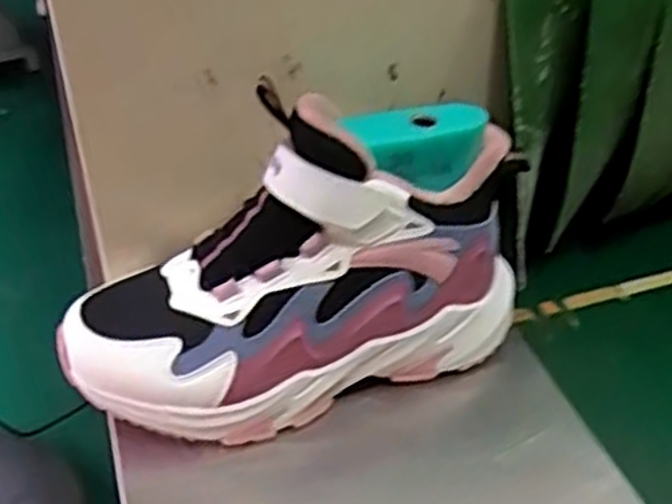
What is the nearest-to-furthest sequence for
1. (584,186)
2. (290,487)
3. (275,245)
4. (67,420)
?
(275,245), (290,487), (584,186), (67,420)

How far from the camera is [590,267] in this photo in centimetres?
59.8

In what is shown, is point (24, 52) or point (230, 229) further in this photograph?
point (24, 52)

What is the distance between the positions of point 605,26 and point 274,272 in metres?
0.231

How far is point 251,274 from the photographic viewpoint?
42.2cm

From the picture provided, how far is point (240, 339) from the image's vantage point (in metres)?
0.421

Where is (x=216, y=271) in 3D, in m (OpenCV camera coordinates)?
(-0.060, 0.010, 0.428)

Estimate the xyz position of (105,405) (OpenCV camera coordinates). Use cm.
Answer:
(-11.5, 7.6, 42.7)

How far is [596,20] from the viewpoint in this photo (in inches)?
18.55

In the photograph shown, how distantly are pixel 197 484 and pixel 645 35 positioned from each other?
13.79 inches

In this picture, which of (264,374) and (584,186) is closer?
(264,374)

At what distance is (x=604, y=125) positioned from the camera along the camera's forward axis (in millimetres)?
516

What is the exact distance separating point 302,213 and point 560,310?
227mm

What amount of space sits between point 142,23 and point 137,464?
0.260 meters

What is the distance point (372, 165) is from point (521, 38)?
12.2 cm

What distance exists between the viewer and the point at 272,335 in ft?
1.390

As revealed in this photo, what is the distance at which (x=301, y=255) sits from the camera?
419 millimetres

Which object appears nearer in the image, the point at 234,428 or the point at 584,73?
the point at 234,428

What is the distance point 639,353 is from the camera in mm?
526

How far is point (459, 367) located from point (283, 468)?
0.110 m

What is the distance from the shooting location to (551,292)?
57.4cm

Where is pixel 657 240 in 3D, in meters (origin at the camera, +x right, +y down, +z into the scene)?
(0.239, -0.008, 0.639)

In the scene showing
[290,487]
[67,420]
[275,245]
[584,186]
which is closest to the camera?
[275,245]
